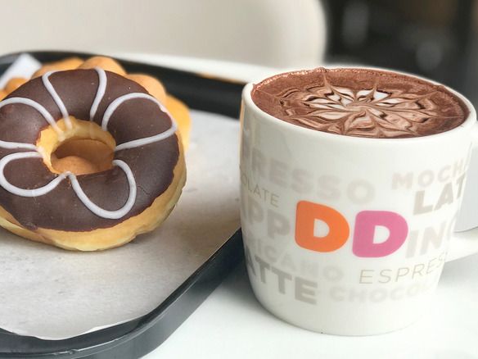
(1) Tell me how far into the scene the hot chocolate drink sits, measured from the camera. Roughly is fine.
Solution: 0.39 metres
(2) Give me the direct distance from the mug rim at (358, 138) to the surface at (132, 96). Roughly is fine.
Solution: 0.13 metres
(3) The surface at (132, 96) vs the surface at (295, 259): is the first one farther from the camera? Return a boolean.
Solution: true
